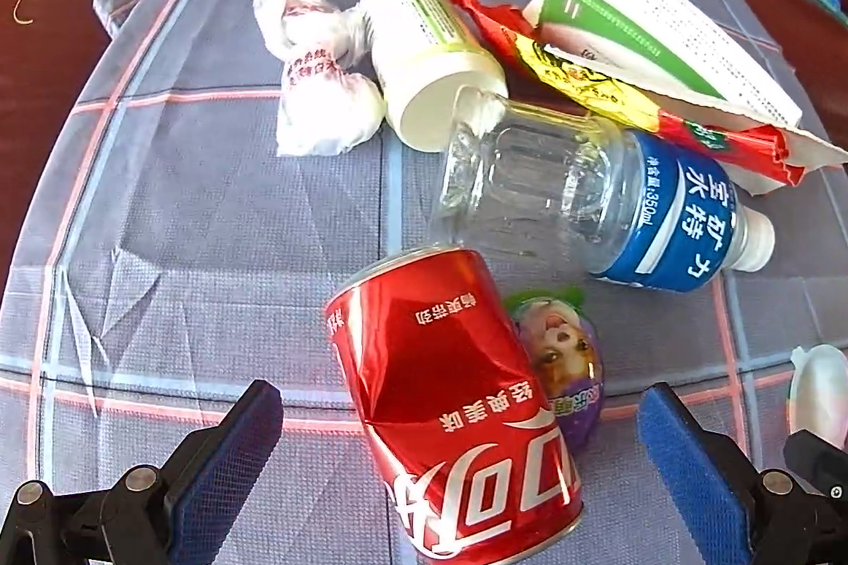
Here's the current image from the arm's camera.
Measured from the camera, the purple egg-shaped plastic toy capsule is 155 millimetres away.
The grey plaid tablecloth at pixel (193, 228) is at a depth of 176 millimetres.
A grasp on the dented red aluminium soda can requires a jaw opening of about 52 millimetres.
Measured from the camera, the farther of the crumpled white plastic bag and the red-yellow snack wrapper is the crumpled white plastic bag.
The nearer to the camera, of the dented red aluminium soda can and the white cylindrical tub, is the dented red aluminium soda can.
